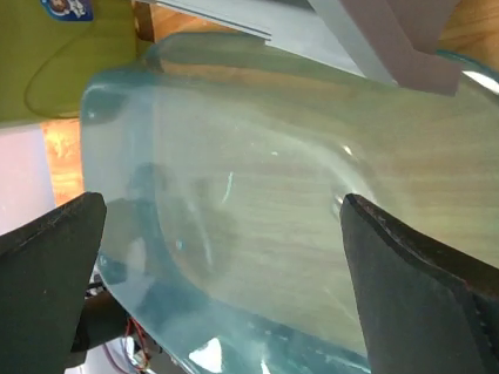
### What's the distance from the claw tips to the large container located at (13,66)?
Close to 28.7 centimetres.

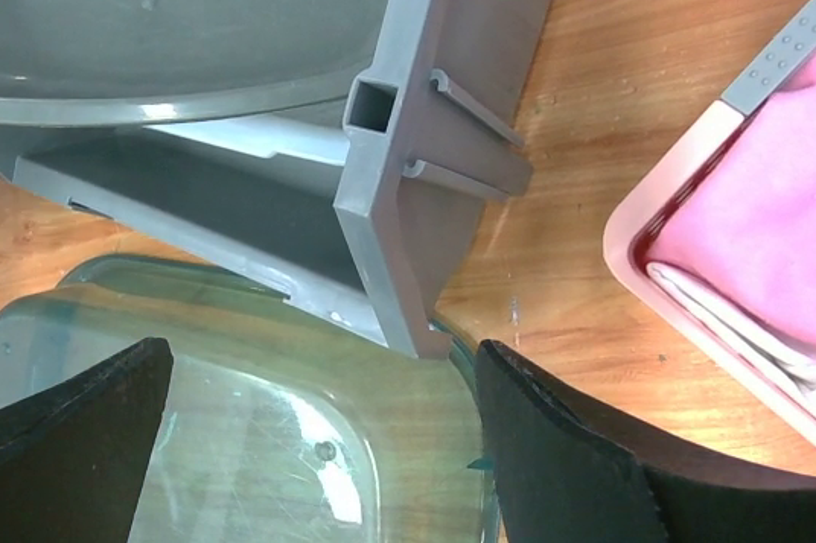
### What's the distance from the claw tips to the container located at (274,457)?
Close to 25.7 centimetres.

